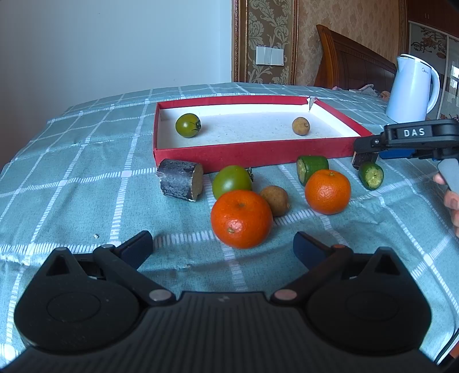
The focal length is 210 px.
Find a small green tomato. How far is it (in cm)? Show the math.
Pixel: (188, 124)
Opposite edges: (179, 134), (197, 116)
Apparent span = √((197 - 179)² + (134 - 116)²) = 25 px
Real span ≈ 3.5 cm
Distance = focal length · real span / apparent span = 210 · 3.5 / 25 = 29.4 cm
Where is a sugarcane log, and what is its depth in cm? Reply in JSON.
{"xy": [180, 179], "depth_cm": 17.6}
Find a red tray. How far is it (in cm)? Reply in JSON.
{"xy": [252, 156], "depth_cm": 22.8}
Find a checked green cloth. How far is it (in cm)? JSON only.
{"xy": [86, 178], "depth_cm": 22.2}
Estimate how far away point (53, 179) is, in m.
0.217
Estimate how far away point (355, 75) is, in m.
1.192
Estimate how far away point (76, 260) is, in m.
0.072
